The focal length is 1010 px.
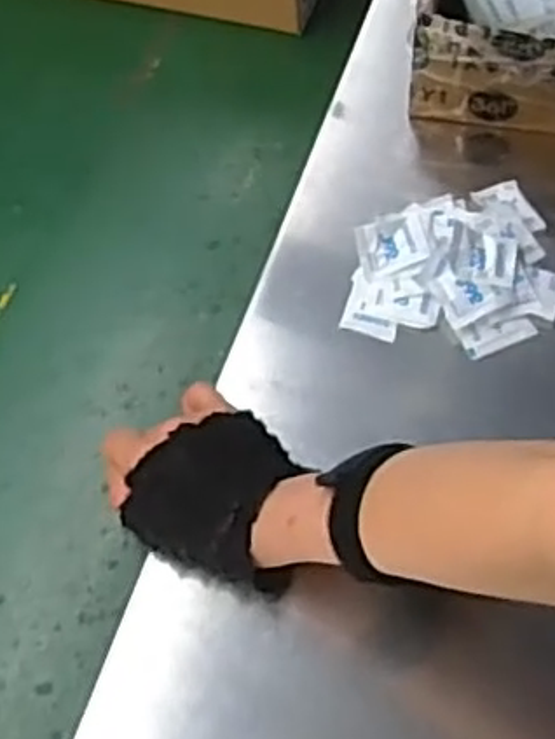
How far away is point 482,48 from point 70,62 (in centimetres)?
33.4

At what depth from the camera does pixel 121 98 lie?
0.76m

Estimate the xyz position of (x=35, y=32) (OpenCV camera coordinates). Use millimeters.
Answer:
(-195, -271, 787)

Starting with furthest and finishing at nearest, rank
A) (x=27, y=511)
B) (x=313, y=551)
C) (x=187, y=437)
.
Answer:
(x=27, y=511), (x=187, y=437), (x=313, y=551)

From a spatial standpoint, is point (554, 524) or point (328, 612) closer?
point (554, 524)

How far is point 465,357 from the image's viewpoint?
1.981ft

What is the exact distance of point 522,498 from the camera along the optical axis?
1.222 ft

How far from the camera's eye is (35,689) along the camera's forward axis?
1.851 ft

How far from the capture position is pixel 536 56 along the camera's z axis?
23.91 inches

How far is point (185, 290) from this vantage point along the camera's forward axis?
2.221 feet

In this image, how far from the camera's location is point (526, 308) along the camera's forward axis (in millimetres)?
611

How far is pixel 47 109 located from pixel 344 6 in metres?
0.25

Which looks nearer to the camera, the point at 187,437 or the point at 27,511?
the point at 187,437

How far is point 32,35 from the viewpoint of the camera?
2.575 ft

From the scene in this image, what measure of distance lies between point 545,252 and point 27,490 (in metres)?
0.34

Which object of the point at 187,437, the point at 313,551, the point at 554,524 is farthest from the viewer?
the point at 187,437

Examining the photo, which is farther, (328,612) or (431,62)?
(431,62)

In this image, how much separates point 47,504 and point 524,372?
0.947 feet

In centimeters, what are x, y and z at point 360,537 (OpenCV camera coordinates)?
(3.7, 7.1, 45.7)

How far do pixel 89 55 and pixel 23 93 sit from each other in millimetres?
62

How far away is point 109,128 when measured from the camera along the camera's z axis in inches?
29.40

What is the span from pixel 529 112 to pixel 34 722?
1.533 feet

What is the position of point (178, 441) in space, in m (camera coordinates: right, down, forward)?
(-0.050, 0.035, 0.537)
